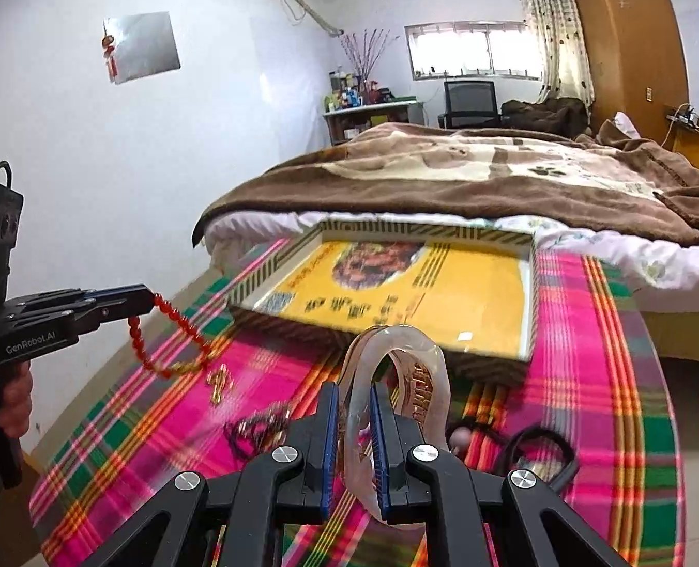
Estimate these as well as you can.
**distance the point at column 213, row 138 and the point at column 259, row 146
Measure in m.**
Roughly 0.37 m in a straight line.

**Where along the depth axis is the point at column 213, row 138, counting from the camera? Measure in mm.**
The camera is 1504 mm from the point at column 213, row 138.

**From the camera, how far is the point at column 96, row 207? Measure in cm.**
The camera is 100 cm from the point at column 96, row 207.

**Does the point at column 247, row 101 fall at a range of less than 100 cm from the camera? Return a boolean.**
false

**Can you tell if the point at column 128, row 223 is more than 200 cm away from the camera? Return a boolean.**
false

